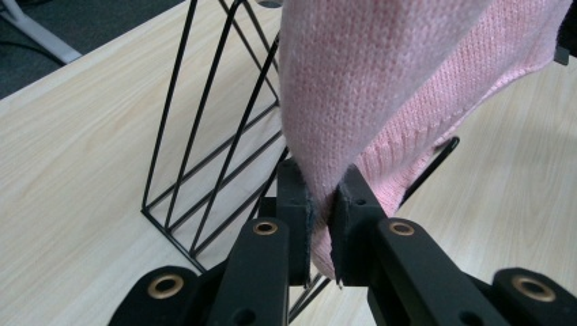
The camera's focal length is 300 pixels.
The camera depth at the spot at pixel (312, 198) is 94 mm.
The estimated depth of the spot at pixel (525, 243) from the camera is 306 mm.
The spot at pixel (91, 262) lies at roughly 240 mm from the camera.
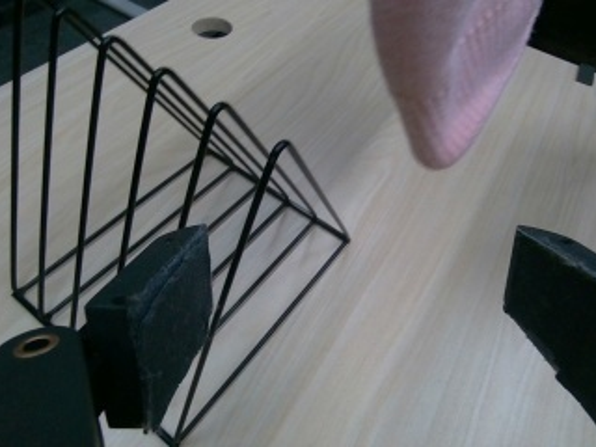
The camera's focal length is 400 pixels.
The camera depth at the spot at pixel (548, 189) is 393 mm.
The estimated depth of the spot at pixel (66, 120) from the camera is 399 mm.
The spot at pixel (272, 302) lies at roughly 304 mm from the camera.
